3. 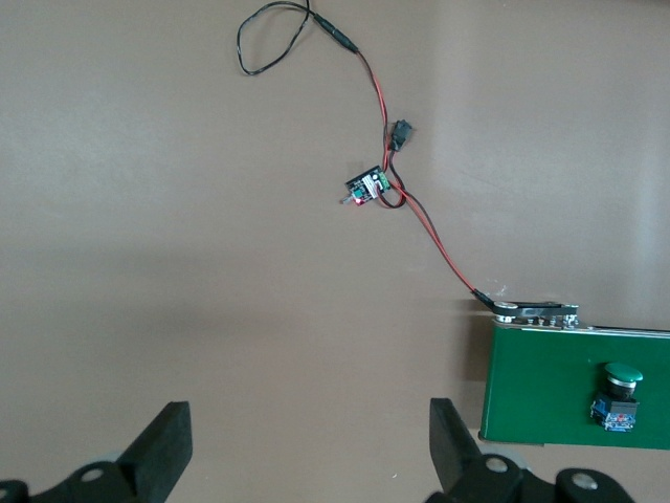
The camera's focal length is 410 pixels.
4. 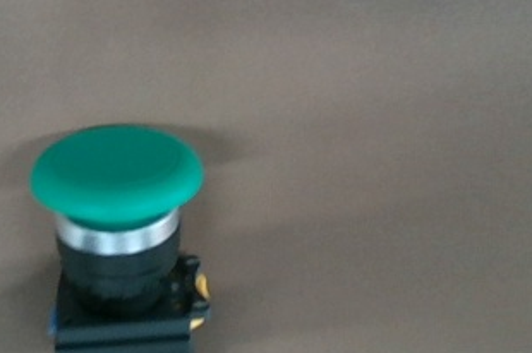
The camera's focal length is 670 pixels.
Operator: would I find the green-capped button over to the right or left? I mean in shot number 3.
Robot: Right
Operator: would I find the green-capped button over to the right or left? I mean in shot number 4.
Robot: Left
